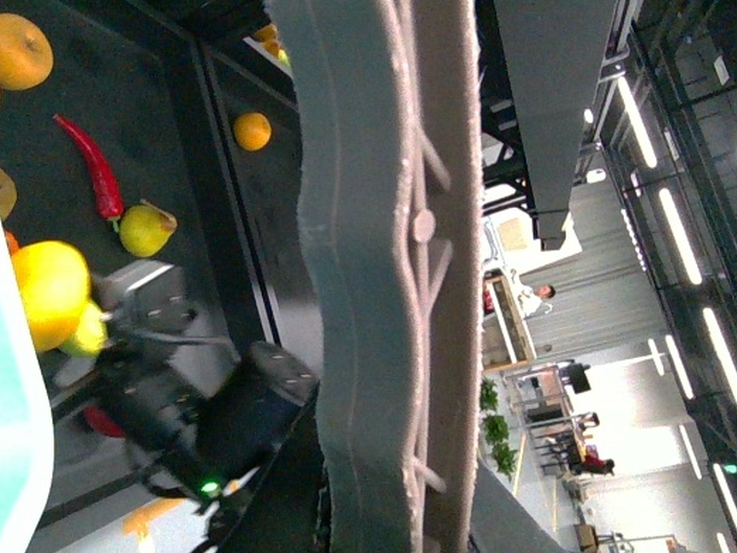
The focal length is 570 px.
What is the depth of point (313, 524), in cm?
6.7
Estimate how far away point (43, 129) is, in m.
0.706
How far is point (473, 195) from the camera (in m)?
0.066
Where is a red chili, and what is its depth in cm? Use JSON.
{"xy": [94, 169], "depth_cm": 74.4}
